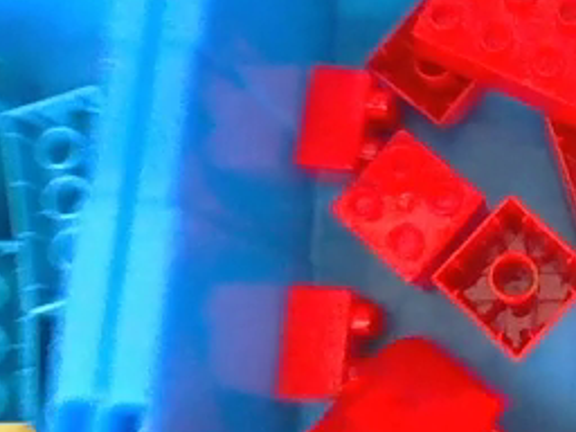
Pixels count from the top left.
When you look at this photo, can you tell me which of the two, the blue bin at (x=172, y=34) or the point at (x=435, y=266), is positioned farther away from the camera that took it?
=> point at (x=435, y=266)
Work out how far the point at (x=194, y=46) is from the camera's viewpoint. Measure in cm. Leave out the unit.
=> 19.3
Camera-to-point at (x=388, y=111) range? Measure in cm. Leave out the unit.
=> 26.7
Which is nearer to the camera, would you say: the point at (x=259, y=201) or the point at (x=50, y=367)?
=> point at (x=259, y=201)
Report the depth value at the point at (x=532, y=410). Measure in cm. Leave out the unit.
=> 26.4
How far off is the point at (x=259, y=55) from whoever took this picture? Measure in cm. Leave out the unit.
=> 23.0
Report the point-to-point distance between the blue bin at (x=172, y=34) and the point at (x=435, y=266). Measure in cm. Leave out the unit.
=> 10.1
